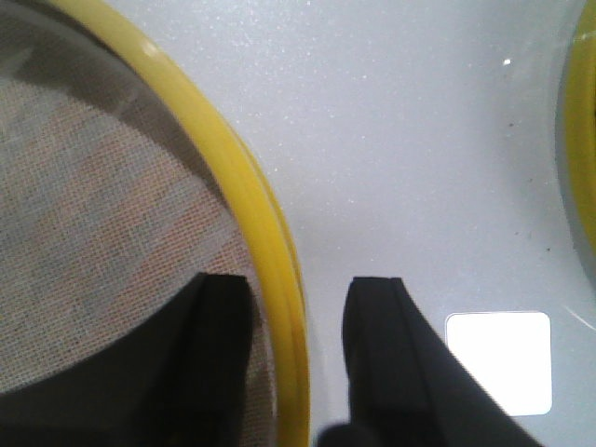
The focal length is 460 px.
which one closer to camera, point (433, 400) or point (462, 265)?
point (433, 400)
What's the depth to point (223, 277), in centimetres?
Somewhere near 10.9 cm.
how about point (223, 279), is it farther than 20 cm from the camera
no
Estimate the real-world distance between point (507, 188) and point (223, 277). [centimetres]
About 10.7 cm apart.
What's the distance from my viewpoint to point (117, 305), in centimetres?
Looks like 13.4 cm.
Let me know the depth of point (507, 188). [centimetres]
It's about 16.0 cm away.
How far into the scene is point (328, 331), counting from the camera, in centimetres?
Roughly 16.0 cm from the viewpoint.
